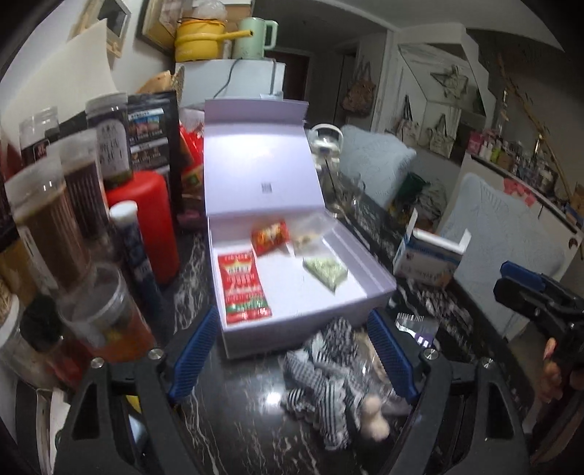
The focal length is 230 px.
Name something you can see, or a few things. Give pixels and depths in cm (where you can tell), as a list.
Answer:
- dark worktop (234, 431): 15.7 cm
- open white box (376, 289)

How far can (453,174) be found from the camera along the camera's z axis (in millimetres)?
1669

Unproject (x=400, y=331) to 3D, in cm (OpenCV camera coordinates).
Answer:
(4.8, 3.7, 8.5)

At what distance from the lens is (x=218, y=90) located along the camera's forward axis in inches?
30.71

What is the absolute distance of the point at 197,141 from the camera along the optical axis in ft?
1.528

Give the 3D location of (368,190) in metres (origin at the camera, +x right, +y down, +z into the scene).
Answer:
(0.272, -0.196, 0.735)

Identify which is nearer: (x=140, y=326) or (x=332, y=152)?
(x=140, y=326)

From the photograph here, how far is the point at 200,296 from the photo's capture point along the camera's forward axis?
0.292 meters

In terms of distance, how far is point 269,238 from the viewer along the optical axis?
14.73 inches

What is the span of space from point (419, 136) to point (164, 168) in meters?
2.474

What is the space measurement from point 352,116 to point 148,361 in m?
2.705

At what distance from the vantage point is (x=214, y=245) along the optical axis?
1.243 ft

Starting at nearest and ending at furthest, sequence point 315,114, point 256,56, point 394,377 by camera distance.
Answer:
point 394,377, point 256,56, point 315,114

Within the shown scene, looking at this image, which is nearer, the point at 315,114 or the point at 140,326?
the point at 140,326

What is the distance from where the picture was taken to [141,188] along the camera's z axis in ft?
0.709

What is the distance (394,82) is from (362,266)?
6.890 ft

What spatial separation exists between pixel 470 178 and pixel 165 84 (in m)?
0.836

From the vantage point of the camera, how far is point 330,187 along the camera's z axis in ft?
1.618
